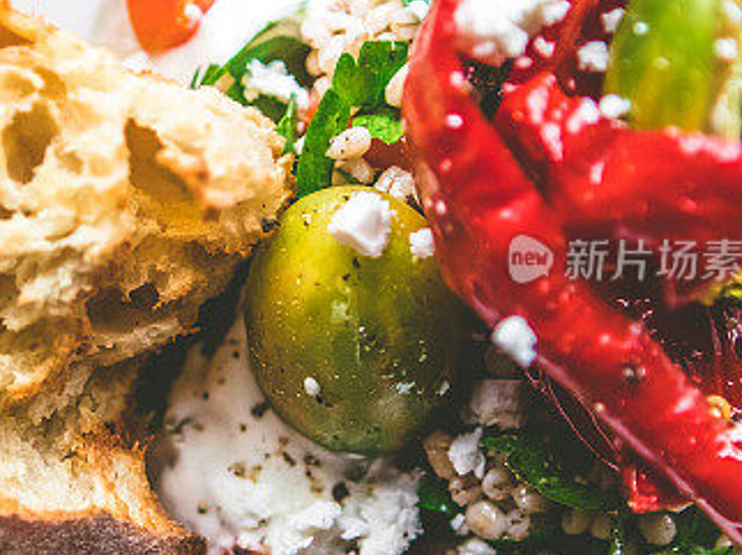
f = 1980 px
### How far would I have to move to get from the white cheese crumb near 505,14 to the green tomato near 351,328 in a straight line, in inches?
1.8 inches

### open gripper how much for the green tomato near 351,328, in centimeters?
3.4 centimeters

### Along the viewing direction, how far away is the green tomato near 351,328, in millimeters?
245 millimeters

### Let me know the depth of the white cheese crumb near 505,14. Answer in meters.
0.224 meters

